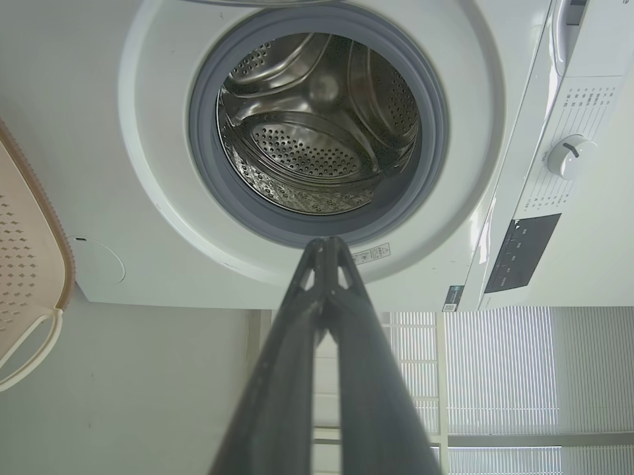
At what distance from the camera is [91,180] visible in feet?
1.555

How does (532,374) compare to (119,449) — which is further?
(532,374)

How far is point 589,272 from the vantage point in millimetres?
562

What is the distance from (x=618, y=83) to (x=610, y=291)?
43.0 centimetres

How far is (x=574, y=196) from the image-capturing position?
46.1 centimetres

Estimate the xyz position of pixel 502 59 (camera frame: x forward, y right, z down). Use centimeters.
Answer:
(34.1, 20.5, -19.8)

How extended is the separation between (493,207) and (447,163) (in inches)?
3.91

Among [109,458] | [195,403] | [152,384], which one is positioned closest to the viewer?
[109,458]

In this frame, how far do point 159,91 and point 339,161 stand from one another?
1.475 ft

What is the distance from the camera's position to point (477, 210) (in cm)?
45.9

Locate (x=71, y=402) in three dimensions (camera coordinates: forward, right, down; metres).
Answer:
(0.647, -0.481, 0.324)

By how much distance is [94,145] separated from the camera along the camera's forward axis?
1.443 feet

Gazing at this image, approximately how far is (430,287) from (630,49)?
15.97 inches

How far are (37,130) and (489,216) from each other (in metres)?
0.638

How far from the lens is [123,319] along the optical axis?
79.9 centimetres

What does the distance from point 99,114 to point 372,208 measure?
0.396 meters

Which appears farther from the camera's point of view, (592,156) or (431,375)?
(431,375)

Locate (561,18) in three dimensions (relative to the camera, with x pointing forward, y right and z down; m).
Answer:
(0.312, 0.255, -0.230)

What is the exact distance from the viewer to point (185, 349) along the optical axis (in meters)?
1.109

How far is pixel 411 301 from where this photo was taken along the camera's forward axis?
22.48 inches

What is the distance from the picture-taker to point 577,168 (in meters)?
0.410

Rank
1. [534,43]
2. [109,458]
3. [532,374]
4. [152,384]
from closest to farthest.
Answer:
1. [534,43]
2. [109,458]
3. [152,384]
4. [532,374]

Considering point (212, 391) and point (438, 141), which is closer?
point (438, 141)
